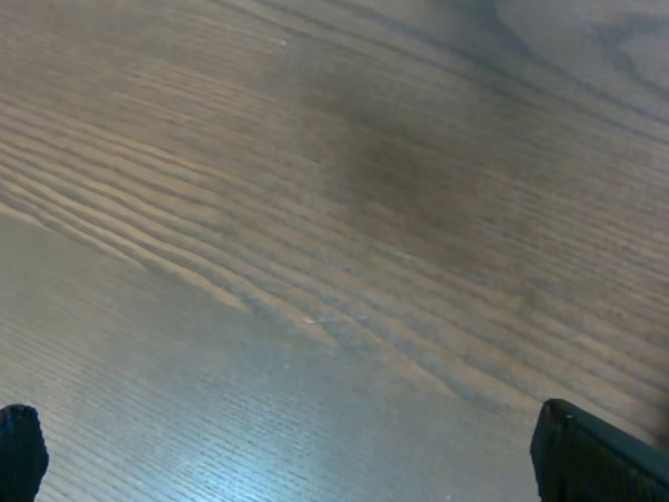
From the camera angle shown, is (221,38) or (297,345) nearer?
(297,345)

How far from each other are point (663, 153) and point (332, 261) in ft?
0.707

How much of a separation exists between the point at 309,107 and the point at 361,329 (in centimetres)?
15.3

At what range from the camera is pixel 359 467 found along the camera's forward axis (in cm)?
31.0

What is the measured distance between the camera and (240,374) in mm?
320

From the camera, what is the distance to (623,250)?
33.2 cm

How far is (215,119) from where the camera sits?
1.150 feet

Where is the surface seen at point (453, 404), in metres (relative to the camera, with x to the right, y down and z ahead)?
(0.070, 0.091, 0.317)

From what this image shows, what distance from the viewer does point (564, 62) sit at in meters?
0.354

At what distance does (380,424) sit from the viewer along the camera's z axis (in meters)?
0.315

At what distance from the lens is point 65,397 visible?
31.8 centimetres

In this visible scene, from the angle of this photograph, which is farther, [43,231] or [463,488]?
[43,231]

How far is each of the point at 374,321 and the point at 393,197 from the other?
80mm

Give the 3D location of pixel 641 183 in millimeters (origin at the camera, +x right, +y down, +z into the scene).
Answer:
(187, -42, 339)

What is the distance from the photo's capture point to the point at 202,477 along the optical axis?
0.309 metres

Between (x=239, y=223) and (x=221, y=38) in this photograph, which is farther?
(x=221, y=38)

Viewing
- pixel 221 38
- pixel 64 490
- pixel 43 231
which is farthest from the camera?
pixel 221 38

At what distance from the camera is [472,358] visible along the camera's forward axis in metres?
0.321

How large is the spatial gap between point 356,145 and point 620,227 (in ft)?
0.555

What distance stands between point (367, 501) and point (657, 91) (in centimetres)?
31.3

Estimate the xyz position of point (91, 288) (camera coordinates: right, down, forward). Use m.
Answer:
(-0.164, 0.025, 0.331)

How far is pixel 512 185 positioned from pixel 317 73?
0.487ft

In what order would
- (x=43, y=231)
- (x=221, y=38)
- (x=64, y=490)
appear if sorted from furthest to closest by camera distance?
(x=221, y=38)
(x=43, y=231)
(x=64, y=490)
